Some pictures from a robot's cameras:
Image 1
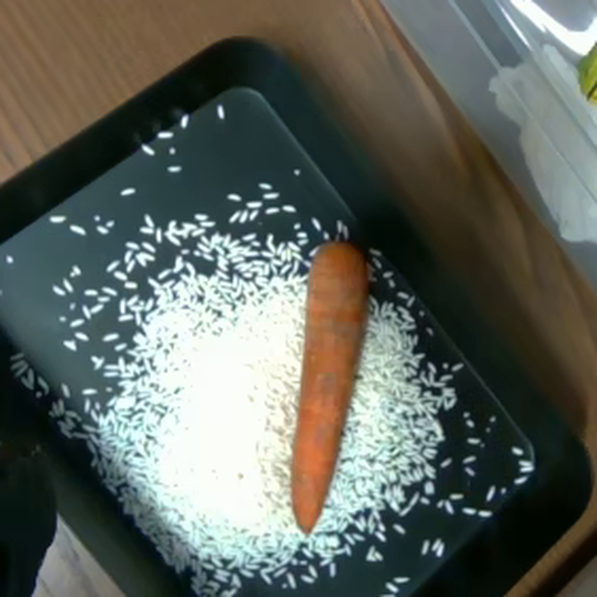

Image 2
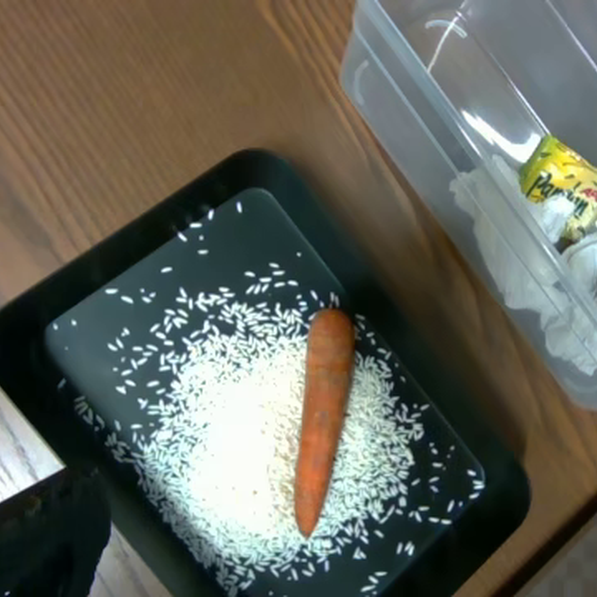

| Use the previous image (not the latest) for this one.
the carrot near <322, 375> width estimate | 23mm |
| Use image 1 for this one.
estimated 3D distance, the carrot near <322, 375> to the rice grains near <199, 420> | 61mm |
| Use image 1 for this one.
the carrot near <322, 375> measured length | 128mm |
